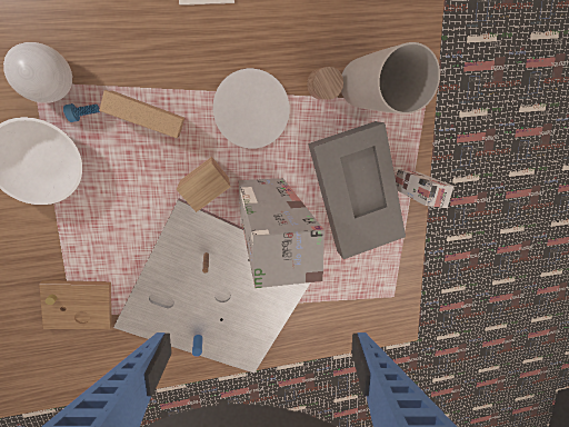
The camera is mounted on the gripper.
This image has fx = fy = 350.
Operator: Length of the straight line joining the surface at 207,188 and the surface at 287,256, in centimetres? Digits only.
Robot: 16.0
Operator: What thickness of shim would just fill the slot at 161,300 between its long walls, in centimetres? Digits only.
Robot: 1.8
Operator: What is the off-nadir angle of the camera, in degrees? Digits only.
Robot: 21
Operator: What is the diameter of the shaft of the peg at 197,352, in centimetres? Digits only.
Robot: 1.3
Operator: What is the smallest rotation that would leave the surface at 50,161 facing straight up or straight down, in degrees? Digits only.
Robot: 0
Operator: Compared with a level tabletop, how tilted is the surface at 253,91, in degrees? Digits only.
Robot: 0
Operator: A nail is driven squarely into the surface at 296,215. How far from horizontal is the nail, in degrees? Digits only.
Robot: 0
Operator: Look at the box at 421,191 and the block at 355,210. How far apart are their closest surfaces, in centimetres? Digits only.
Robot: 0.7
